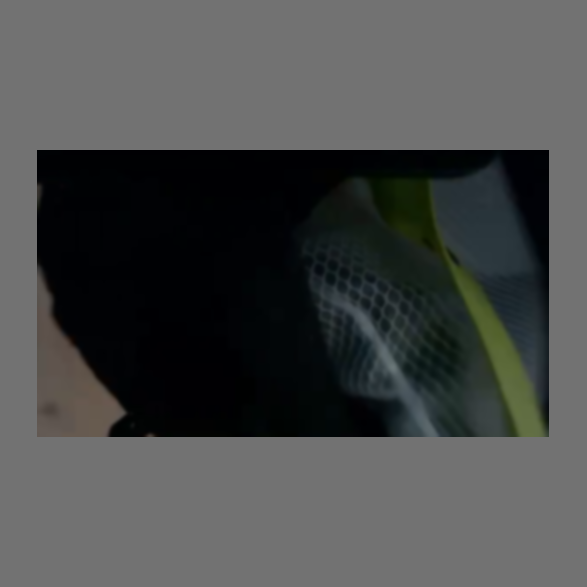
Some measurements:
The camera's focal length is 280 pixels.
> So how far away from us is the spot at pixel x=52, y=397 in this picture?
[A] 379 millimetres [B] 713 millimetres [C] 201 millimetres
C
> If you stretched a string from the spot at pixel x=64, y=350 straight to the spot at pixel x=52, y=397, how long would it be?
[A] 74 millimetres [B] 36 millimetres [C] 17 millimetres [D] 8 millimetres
B
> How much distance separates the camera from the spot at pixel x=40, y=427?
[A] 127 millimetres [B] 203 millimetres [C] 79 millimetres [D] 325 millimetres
B
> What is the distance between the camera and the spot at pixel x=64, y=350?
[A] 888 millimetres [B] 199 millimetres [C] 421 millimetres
B
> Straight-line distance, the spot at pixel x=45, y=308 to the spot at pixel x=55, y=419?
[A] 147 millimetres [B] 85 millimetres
B
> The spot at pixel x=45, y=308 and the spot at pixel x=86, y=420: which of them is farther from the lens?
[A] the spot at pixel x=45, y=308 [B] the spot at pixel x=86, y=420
B
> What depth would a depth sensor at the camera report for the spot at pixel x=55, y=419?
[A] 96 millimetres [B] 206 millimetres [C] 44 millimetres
B
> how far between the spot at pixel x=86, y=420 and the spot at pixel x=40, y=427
27 millimetres
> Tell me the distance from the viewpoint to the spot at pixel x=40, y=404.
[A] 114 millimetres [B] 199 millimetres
B
